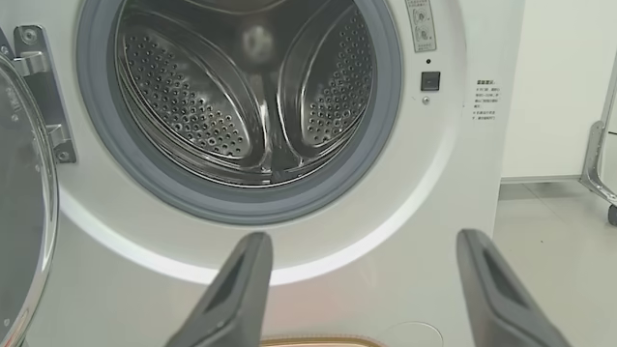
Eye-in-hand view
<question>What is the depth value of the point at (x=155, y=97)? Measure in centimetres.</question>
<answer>56.4</answer>
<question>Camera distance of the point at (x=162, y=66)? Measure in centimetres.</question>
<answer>56.4</answer>
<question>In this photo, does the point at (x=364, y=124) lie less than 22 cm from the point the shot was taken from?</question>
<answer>no</answer>
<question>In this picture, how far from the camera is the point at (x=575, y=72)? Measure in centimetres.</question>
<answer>115.1</answer>
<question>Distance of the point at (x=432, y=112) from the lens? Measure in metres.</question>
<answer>0.516</answer>
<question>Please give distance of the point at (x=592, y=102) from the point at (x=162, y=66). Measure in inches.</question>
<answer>43.7</answer>
